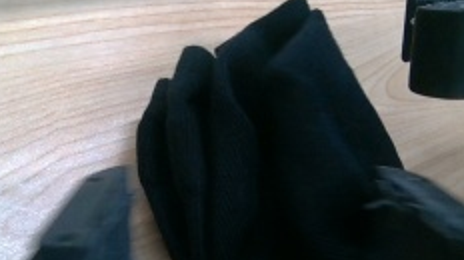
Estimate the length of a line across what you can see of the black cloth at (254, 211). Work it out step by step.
True size ≈ 6.2 cm
Endpoints: (171, 251), (393, 146)
Apparent size = sqrt((393 - 171)^2 + (251 - 146)^2) = 246 px
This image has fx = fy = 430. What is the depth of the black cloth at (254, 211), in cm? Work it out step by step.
Depth = focal length * true size / apparent size = 430 * 6.2 / 246 = 10.8 cm
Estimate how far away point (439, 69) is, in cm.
11.2
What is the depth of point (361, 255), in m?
0.098
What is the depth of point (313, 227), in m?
0.098
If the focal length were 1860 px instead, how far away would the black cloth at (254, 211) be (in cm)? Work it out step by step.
Depth = focal length * true size / apparent size = 1860 * 6.2 / 246 = 46.9 cm
